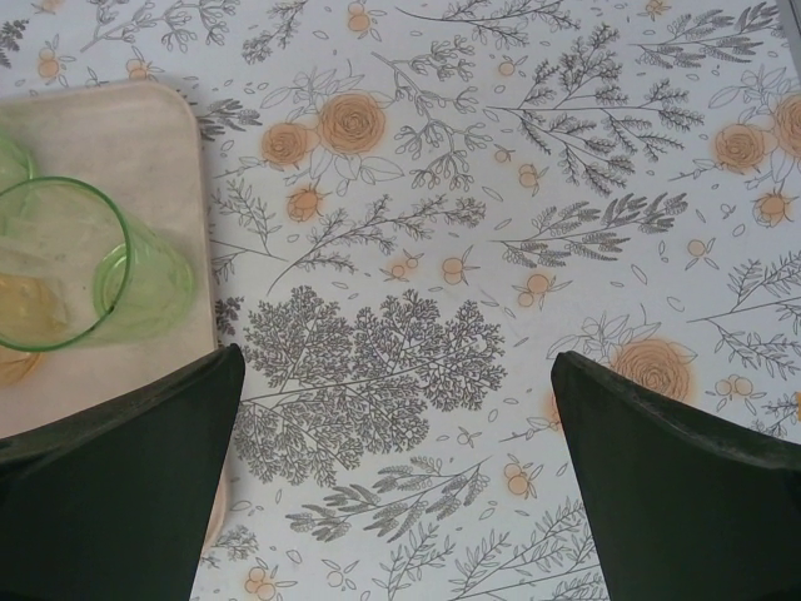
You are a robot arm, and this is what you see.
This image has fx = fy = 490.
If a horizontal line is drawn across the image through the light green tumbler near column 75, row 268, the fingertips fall below it.
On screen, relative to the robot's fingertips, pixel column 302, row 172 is higher.
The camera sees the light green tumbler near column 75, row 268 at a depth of 0.28m.
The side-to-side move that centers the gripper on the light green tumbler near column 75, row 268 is 0.18m left.
